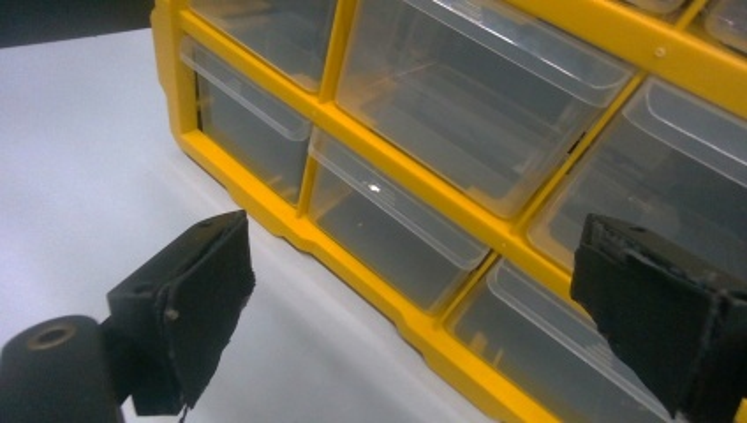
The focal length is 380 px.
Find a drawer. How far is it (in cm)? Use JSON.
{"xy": [402, 240], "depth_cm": 22.9}
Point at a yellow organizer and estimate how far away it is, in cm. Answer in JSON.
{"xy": [247, 51], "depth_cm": 22.6}
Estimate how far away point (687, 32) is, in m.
0.113
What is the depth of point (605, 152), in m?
0.142
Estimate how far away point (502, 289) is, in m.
0.187
